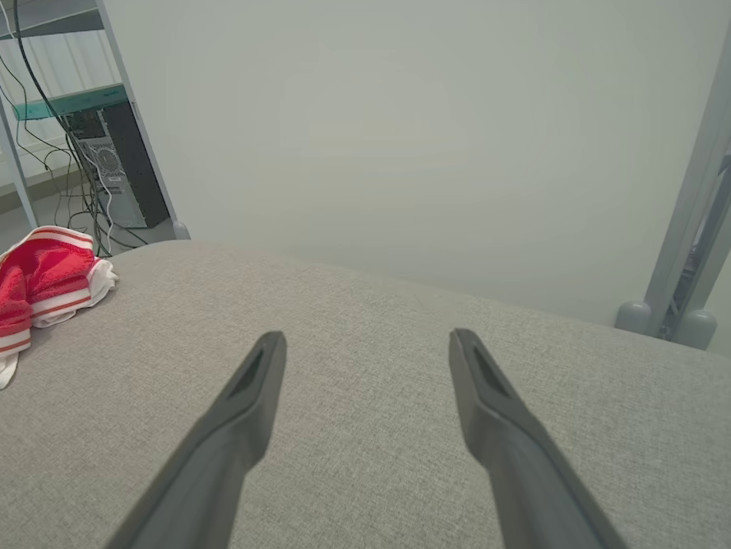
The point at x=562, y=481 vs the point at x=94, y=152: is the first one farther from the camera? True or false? false
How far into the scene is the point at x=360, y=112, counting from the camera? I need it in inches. 25.2 inches
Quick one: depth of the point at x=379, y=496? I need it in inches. 7.7 inches
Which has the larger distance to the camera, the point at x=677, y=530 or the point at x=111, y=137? the point at x=111, y=137
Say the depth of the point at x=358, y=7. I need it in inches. 22.5 inches
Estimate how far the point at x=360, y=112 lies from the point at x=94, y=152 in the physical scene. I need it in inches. 52.9 inches
